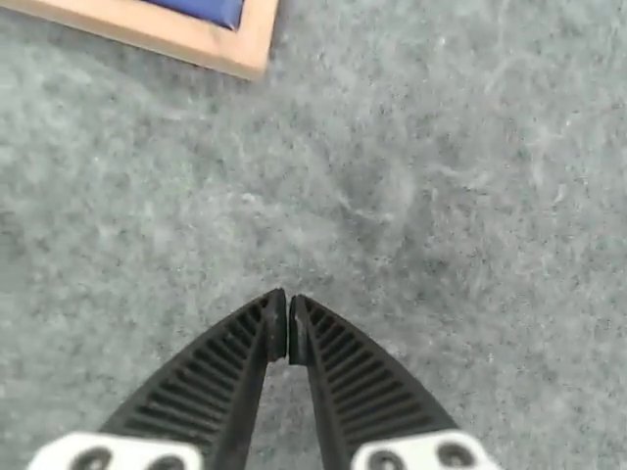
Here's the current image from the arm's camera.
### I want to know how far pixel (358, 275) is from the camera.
about 151 mm

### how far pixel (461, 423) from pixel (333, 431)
about 99 mm

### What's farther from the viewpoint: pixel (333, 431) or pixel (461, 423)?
pixel (461, 423)

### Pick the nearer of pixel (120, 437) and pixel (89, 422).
pixel (120, 437)

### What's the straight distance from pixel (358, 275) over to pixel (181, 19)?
about 96 mm

